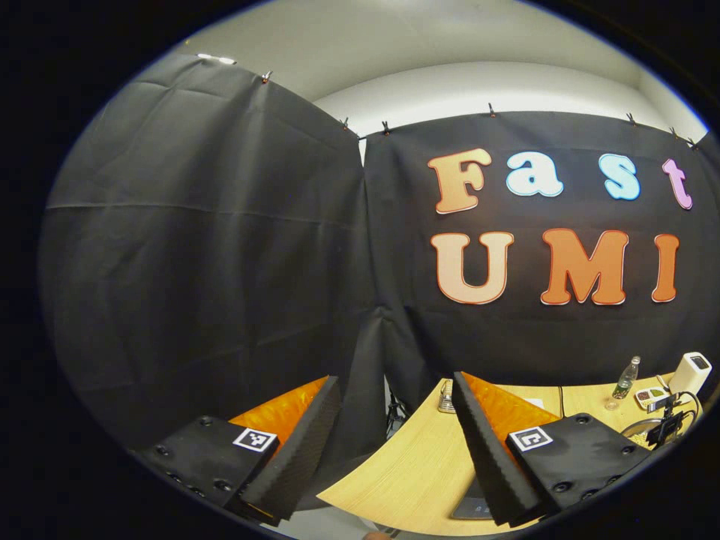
**Question:** How far away from the viewer does the surface at (549, 192) sit?
A) 42.0 centimeters B) 60.9 centimeters C) 20.0 centimeters D) 29.0 centimeters
**Answer:** B

**Question:** Estimate the camera's range to the surface at (350, 404).
A) 319.2 centimeters B) 168.2 centimeters C) 46.7 centimeters D) 88.7 centimeters
**Answer:** D

**Question:** Please report the distance between the lens and the surface at (564, 178).
A) 56.4 centimeters B) 88.2 centimeters C) 137.9 centimeters
**Answer:** A

**Question:** Guess how far the surface at (258, 143) is from the lens.
A) 59.8 centimeters B) 34.7 centimeters
**Answer:** A

**Question:** Okay, the surface at (276, 333) versus the surface at (358, 134): which one's closer to the camera?
A) the surface at (276, 333) B) the surface at (358, 134)
**Answer:** A

**Question:** If I'm looking through this camera, how far away is the surface at (390, 166)?
A) 213.0 centimeters B) 49.1 centimeters C) 102.3 centimeters
**Answer:** C

**Question:** The surface at (390, 166) to the surface at (258, 143), how far?
A) 44.3 centimeters B) 91.0 centimeters C) 130.4 centimeters D) 63.5 centimeters
**Answer:** D

